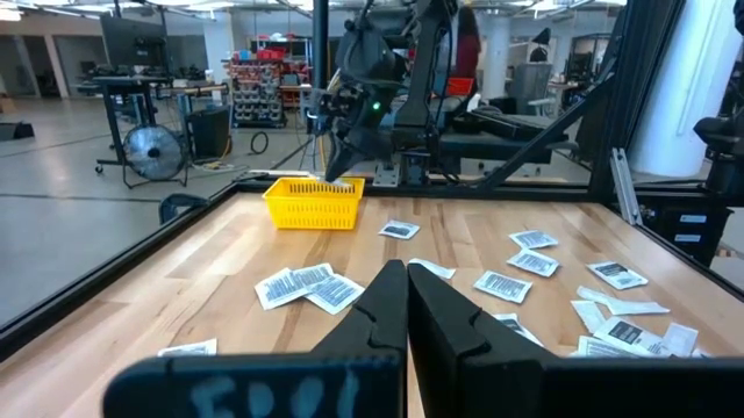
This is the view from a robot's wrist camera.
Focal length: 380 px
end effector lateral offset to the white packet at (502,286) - 14 cm right
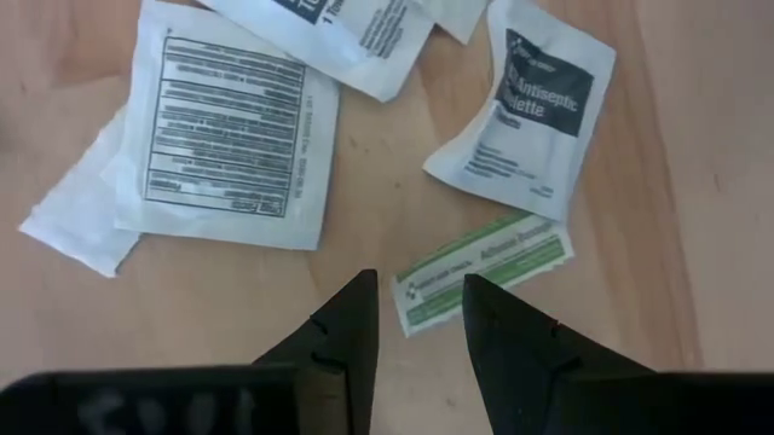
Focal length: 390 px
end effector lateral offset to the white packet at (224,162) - 5 cm left
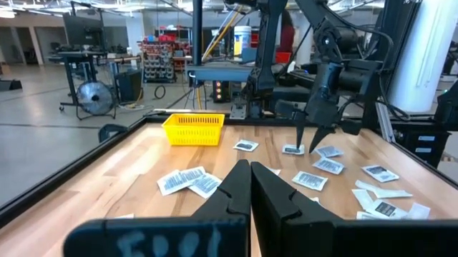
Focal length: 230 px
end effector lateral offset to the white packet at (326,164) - 19 cm right
